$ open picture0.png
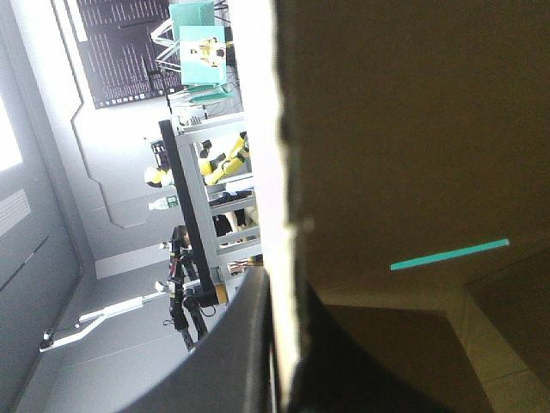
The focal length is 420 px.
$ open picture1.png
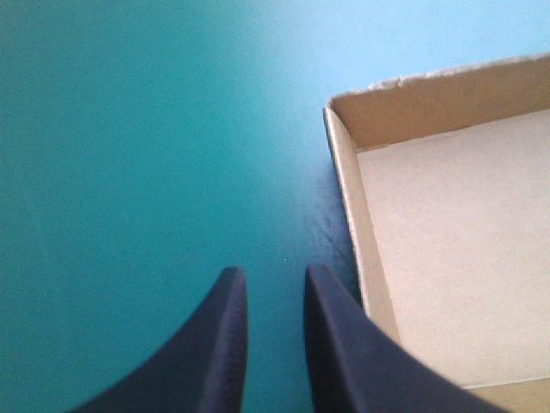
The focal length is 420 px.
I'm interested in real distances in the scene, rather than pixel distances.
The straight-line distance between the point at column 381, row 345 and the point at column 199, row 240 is 1 ft.
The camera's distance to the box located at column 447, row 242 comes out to 1 ft.
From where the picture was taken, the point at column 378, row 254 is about 1 ft away.
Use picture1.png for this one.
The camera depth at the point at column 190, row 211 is 1 ft.
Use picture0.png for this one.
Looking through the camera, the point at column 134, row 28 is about 16 ft away.
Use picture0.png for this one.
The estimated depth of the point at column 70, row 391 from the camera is 12 ft.
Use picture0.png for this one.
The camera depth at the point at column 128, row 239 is 18 ft.
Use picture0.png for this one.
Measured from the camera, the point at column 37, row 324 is 13 ft away.
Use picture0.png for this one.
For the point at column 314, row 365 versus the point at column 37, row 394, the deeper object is the point at column 37, row 394.
